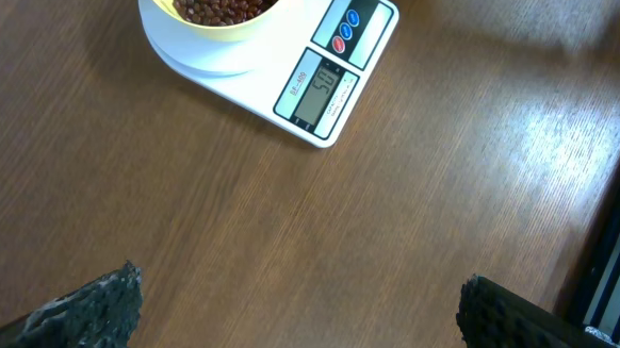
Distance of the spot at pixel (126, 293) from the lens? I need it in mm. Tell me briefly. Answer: Measured from the camera, the spot at pixel (126, 293) is 88 mm away.
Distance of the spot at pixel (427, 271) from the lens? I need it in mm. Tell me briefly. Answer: Measured from the camera, the spot at pixel (427, 271) is 314 mm away.
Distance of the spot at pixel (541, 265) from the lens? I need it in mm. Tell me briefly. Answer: Measured from the camera, the spot at pixel (541, 265) is 317 mm away.
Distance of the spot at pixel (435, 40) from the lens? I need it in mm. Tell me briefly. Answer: Measured from the camera, the spot at pixel (435, 40) is 335 mm away.
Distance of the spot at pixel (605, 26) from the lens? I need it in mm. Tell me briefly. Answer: Measured from the camera, the spot at pixel (605, 26) is 341 mm away.
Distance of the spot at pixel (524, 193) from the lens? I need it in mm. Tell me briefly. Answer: Measured from the camera, the spot at pixel (524, 193) is 323 mm away.
